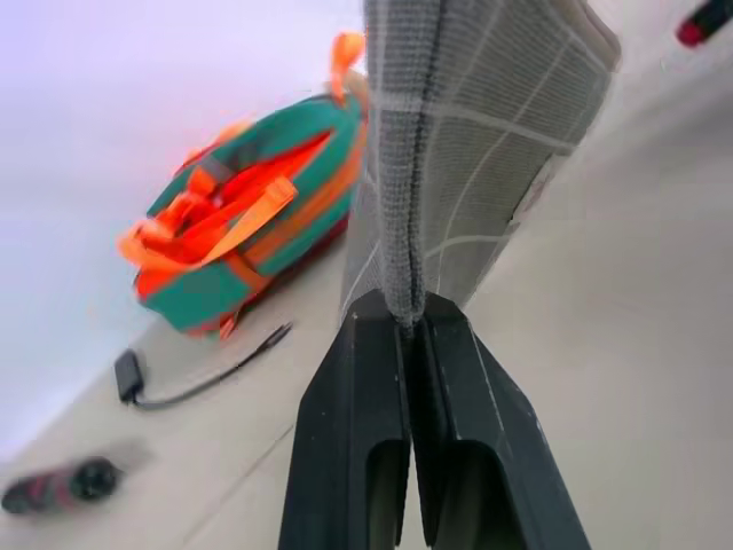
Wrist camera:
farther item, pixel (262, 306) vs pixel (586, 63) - pixel (262, 306)
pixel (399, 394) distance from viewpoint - 6.2 cm
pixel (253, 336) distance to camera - 42.4 cm
